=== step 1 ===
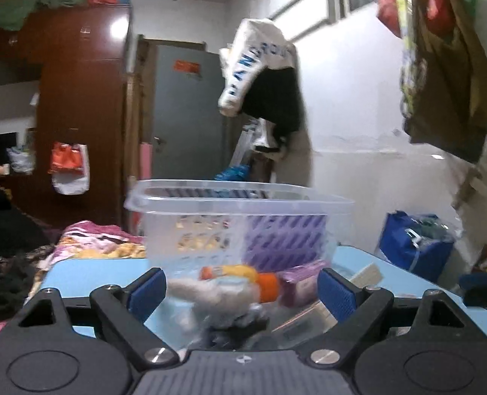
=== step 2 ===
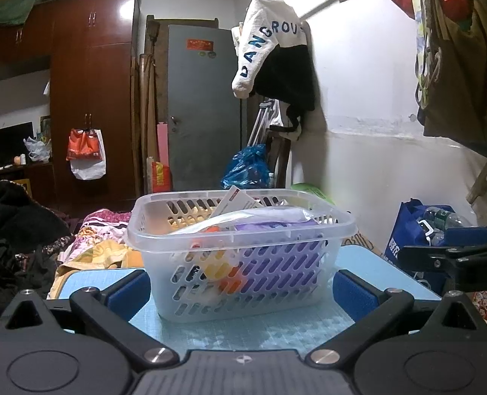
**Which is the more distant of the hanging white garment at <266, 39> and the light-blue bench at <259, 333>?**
The hanging white garment, I'd say.

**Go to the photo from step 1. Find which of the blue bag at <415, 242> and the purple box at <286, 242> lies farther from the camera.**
It's the blue bag.

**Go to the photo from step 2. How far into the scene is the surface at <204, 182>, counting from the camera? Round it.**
The surface at <204, 182> sits about 112 in away.

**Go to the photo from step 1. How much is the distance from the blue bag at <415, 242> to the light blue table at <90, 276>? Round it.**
Somewhere around 32 in.

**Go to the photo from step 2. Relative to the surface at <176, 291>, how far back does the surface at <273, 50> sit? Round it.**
By about 39 in.

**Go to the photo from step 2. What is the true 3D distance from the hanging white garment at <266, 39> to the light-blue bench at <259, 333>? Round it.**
Looks like 51 in.

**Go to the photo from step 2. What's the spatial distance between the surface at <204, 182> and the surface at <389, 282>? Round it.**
That's roughly 99 in.

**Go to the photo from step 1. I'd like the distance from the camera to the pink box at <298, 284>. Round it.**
Somewhere near 11 in.

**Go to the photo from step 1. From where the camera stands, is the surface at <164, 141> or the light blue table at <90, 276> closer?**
That would be the light blue table at <90, 276>.

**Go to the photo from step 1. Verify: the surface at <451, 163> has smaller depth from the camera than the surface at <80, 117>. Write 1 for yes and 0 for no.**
1

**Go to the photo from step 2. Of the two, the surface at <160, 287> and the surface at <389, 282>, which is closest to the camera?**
The surface at <160, 287> is closer to the camera.

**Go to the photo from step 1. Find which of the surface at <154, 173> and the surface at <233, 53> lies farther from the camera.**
the surface at <154, 173>

